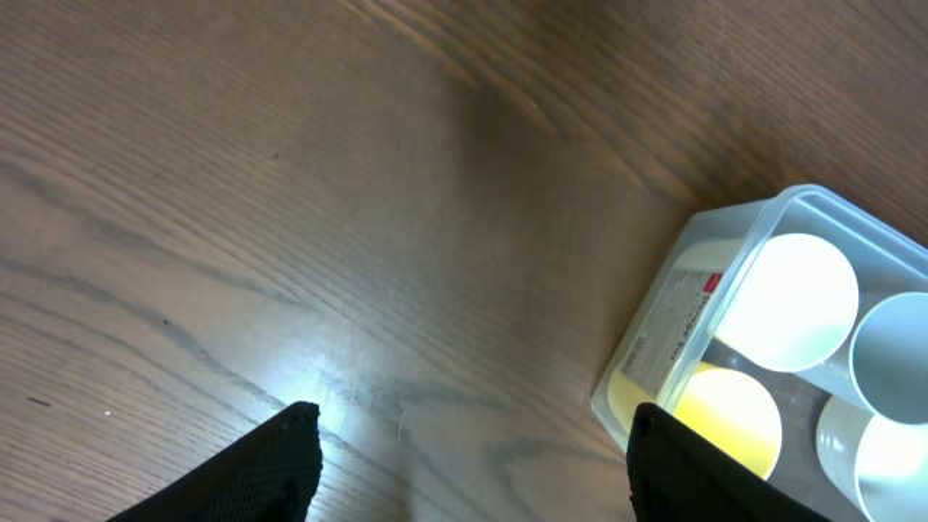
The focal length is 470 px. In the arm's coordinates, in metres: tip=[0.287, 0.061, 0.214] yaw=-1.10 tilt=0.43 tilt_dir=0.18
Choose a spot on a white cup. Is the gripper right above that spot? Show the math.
White cup: at (872, 448)
Spot straight below the gripper: (422, 297)
Error right in the image ≈ 0.305 m
Error up in the image ≈ -0.101 m
Image right, in the arm's axes = (cos(yaw), sin(yaw)) = (cos(-1.10), sin(-1.10)) = (0.454, -0.891)
Image up, in the arm's axes = (-sin(yaw), cos(yaw)) = (0.891, 0.454)
Move = error right × image right + error up × image up = 0.305 × (0.454, -0.891) + (-0.101) × (0.891, 0.454) = (0.048, -0.318) m
New position = tip + move = (0.287, 0.061) + (0.048, -0.318) = (0.335, -0.257) m
Distance to move = √(0.048² + (-0.318)²) = 0.322 m
Lined up (within 0.02 m)? 0.322 ≥ 0.02, so no
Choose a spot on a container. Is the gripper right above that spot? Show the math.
Container: at (645, 377)
Spot straight below the gripper: (422, 297)
Error right in the image ≈ 0.128 m
Error up in the image ≈ -0.040 m
Image right, in the arm's axes = (cos(yaw), sin(yaw)) = (cos(-1.10), sin(-1.10)) = (0.454, -0.891)
Image up, in the arm's axes = (-sin(yaw), cos(yaw)) = (0.891, 0.454)
Move = error right × image right + error up × image up = 0.128 × (0.454, -0.891) + (-0.040) × (0.891, 0.454) = (0.022, -0.132) m
New position = tip + move = (0.287, 0.061) + (0.022, -0.132) = (0.309, -0.071) m
Distance to move = √(0.022² + (-0.132)²) = 0.134 m
Lined up (within 0.02 m)? 0.134 ≥ 0.02, so no
